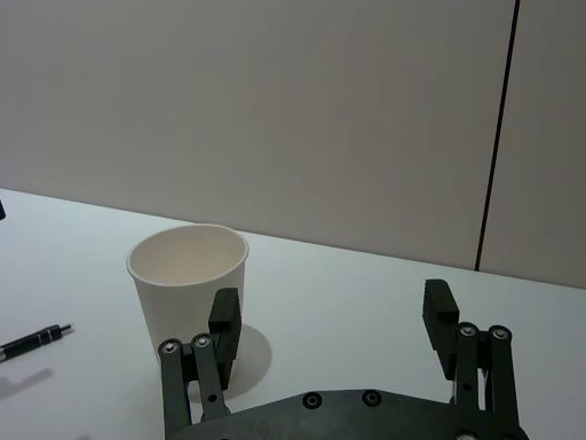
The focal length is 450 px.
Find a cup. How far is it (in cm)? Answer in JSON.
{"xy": [188, 287], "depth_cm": 30.7}
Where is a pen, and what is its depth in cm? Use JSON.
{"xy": [9, 351], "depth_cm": 38.9}
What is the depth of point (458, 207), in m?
0.52
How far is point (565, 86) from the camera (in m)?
0.45
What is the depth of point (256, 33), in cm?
52.0
